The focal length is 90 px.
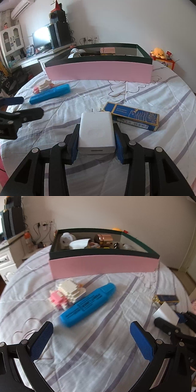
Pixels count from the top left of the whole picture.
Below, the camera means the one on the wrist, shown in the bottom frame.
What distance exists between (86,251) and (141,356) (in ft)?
0.62

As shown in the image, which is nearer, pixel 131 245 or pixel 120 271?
pixel 120 271

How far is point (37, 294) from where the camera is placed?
14.0 centimetres

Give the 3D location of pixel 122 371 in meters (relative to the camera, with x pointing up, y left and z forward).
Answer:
(-0.095, -0.033, 0.082)

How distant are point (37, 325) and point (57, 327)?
0.03 meters

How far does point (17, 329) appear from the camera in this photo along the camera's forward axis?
0.09 meters

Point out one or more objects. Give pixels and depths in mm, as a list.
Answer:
- bed [93, 347]: 102 mm
- blue marker [88, 307]: 128 mm
- box [103, 266]: 186 mm

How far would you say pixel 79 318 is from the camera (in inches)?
4.65

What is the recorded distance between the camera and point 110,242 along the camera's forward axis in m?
0.28

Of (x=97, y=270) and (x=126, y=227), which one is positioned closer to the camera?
(x=97, y=270)

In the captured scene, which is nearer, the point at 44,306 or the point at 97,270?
the point at 44,306

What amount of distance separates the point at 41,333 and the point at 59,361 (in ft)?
0.14

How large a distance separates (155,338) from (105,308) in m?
0.10

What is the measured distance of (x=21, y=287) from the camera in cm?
14.1

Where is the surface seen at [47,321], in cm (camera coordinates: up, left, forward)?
(-3.3, 6.0, 9.6)

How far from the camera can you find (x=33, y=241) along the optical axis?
88.6 centimetres

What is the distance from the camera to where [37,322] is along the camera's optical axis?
10.8 centimetres

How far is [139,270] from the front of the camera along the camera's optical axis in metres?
0.23
